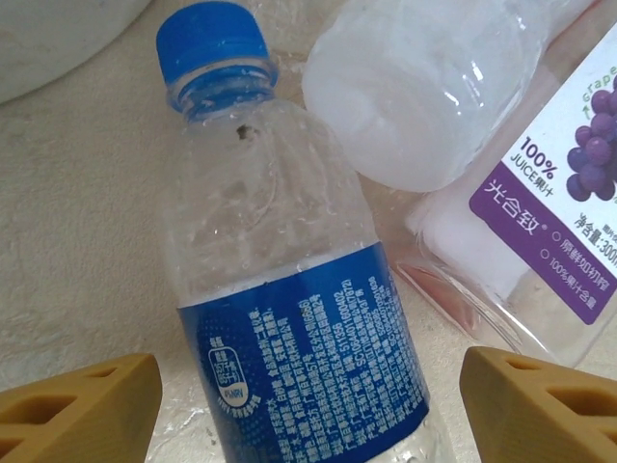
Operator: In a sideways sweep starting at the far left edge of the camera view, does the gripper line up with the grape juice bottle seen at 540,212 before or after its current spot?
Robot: After
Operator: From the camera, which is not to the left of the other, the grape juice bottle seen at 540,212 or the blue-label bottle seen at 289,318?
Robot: The grape juice bottle
